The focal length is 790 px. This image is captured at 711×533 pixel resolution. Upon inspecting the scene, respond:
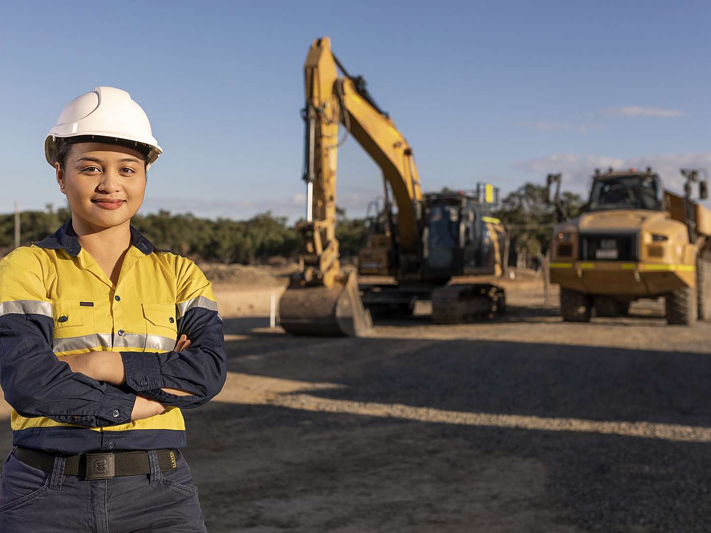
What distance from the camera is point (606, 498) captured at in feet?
19.7

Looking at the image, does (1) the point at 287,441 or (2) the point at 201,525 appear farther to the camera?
(1) the point at 287,441

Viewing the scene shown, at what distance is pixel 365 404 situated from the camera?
9.79 metres

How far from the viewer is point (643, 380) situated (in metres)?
11.5

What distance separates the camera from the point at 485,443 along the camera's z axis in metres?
7.80

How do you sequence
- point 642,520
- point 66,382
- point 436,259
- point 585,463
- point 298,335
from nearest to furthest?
point 66,382, point 642,520, point 585,463, point 298,335, point 436,259

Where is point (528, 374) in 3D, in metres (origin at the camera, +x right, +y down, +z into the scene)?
(2.57, 1.62, 11.97)

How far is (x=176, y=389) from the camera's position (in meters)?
2.14

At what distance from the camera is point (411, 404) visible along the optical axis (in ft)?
32.2

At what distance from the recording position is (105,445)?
6.69 feet

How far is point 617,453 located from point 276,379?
5597 millimetres

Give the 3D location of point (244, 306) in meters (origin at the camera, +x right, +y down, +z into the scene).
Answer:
(-4.03, 1.46, 28.64)

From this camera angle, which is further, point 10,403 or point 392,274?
point 392,274

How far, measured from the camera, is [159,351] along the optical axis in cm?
220

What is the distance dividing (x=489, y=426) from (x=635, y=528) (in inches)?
128

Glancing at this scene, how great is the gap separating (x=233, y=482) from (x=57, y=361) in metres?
4.56

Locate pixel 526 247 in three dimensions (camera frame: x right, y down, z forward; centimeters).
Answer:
(1252, -143, 5903)

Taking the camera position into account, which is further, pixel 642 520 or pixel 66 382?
pixel 642 520

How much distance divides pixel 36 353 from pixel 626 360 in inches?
492

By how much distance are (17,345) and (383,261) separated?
66.6 feet

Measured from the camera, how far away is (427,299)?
71.0 ft

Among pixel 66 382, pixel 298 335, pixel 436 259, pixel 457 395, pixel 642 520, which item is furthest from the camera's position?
pixel 436 259

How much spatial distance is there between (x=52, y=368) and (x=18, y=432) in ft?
0.75
